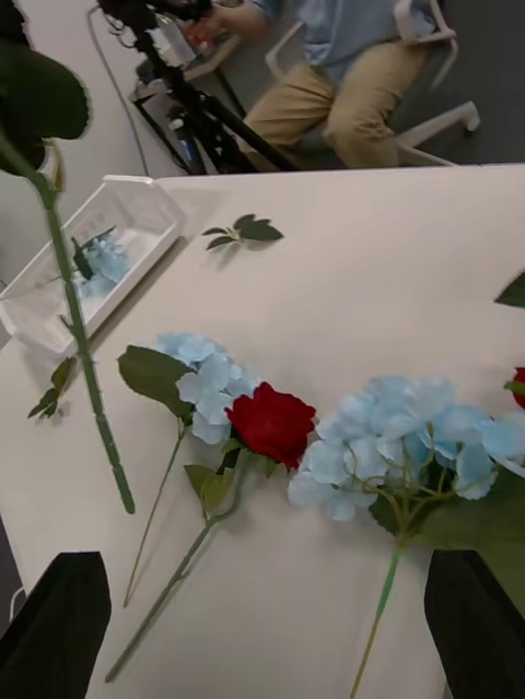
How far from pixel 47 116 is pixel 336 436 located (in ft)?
0.901

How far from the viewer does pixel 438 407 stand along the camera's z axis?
0.268 metres

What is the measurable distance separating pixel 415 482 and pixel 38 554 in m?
0.496

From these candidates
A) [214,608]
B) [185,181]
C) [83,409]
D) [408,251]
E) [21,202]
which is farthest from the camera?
[21,202]

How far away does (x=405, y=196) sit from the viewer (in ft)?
1.799

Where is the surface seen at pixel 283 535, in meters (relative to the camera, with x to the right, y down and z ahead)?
(0.024, 0.164, 0.380)

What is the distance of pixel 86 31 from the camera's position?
213.2cm

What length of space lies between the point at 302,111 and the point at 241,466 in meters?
1.431

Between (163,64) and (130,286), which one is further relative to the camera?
(163,64)

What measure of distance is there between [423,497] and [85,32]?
8.823 ft

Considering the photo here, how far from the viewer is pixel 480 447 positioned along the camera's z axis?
25.7 cm

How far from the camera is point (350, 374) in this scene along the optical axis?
1.442ft

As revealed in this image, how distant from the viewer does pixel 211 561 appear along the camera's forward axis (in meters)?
0.405

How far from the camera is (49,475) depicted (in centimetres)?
63.2

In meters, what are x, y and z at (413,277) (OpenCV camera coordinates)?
(0.170, -0.079, 0.465)

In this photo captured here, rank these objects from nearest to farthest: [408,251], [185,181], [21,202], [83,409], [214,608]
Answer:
1. [214,608]
2. [408,251]
3. [83,409]
4. [185,181]
5. [21,202]

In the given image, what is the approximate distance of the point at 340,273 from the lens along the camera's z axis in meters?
0.534

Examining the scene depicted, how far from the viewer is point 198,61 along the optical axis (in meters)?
1.775

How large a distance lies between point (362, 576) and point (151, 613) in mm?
212

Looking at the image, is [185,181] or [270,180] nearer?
[270,180]

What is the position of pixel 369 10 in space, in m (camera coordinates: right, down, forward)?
(0.330, -1.006, 1.252)

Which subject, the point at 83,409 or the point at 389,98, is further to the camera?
the point at 389,98

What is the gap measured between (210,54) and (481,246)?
1.764 metres
